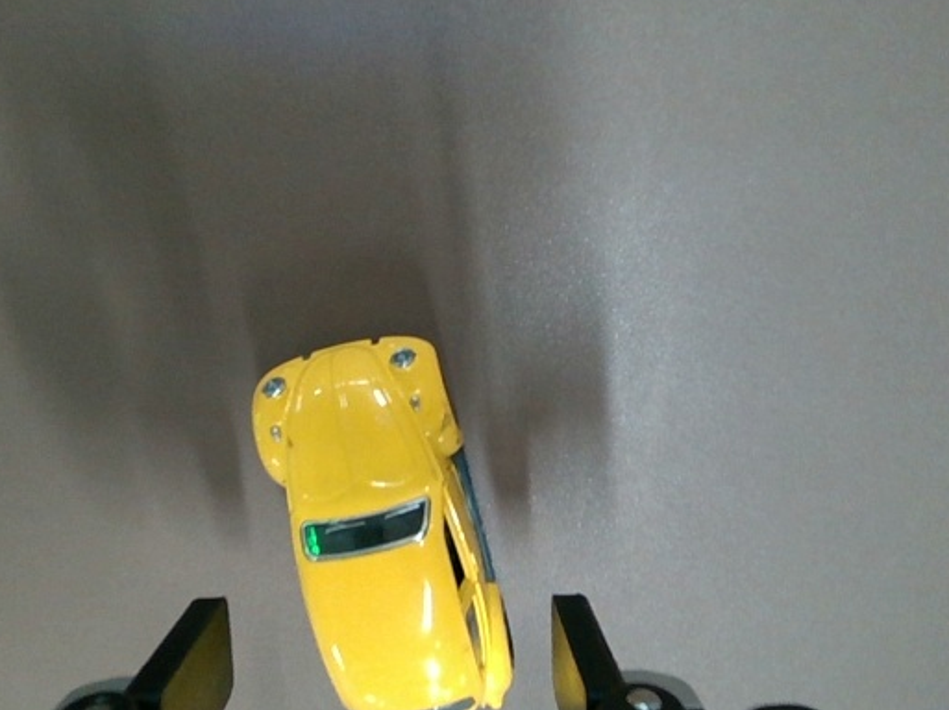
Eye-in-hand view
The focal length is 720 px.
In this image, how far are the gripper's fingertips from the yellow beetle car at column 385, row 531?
3.1cm

